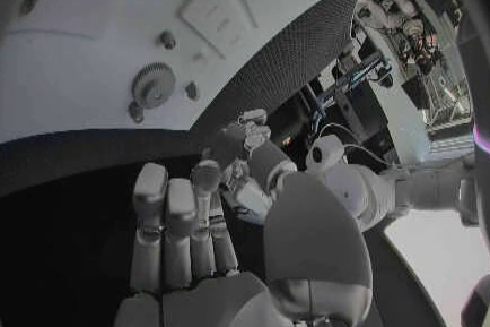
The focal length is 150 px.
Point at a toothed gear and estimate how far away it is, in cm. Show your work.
Position in the image: (154, 84)
Edge pixels: (153, 63), (153, 106)
Span in the image = 106 - 63 = 43 px
Actual span ≈ 4.7 cm
Depth = focal length · actual span / span in the image = 150 · 4.7 / 43 = 16.4 cm
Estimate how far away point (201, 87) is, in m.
0.25
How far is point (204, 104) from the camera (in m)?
0.31
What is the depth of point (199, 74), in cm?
21.7
